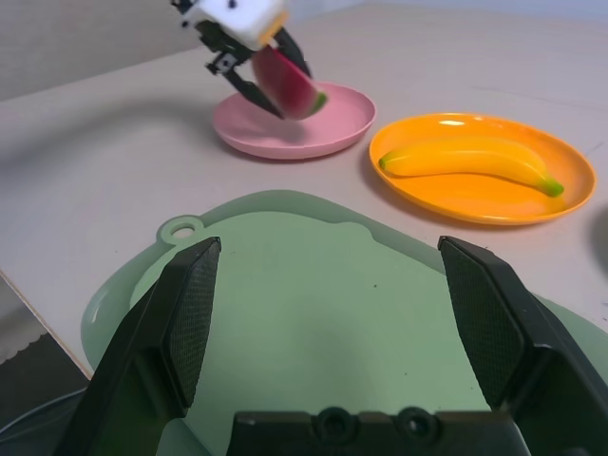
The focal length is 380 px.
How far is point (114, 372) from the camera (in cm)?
7.1
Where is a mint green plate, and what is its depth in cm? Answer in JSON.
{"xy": [332, 308], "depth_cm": 22.9}
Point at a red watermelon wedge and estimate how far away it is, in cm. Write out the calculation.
Location: (283, 83)
Opposite edges: (270, 98), (299, 70)
Apparent size = √((299 − 270)² + (98 − 70)²) = 40 px
True size ≈ 3.9 cm
Distance from the camera = focal length × true size ÷ apparent size = 380 × 3.9 ÷ 40 = 37.0 cm
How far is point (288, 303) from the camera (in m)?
0.234
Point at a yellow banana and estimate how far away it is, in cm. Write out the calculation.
Location: (505, 159)
Opposite edges: (394, 150), (547, 170)
Apparent size = √((547 − 394)² + (170 − 150)²) = 154 px
True size ≈ 12.6 cm
Distance from the camera = focal length × true size ÷ apparent size = 380 × 12.6 ÷ 154 = 31.1 cm
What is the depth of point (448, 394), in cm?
18.6
